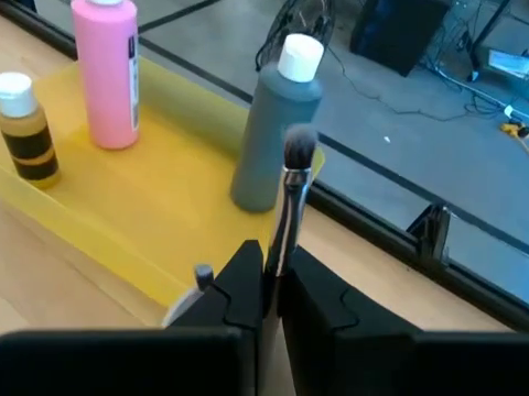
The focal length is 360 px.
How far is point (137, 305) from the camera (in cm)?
27.2
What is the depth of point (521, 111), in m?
2.46
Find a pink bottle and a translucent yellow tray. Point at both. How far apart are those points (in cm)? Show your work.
Pink bottle: at (111, 133), depth ≈ 35.1 cm
Translucent yellow tray: at (138, 207), depth ≈ 32.9 cm
Difference in the image plane ≈ 7.9 cm
Depth difference = 35.1 − 32.9 = 2.2 cm
Distance = √(difference in the image plane² + depth difference²) = √(7.9² + 2.2²) = 8.2 cm
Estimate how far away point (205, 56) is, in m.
2.16
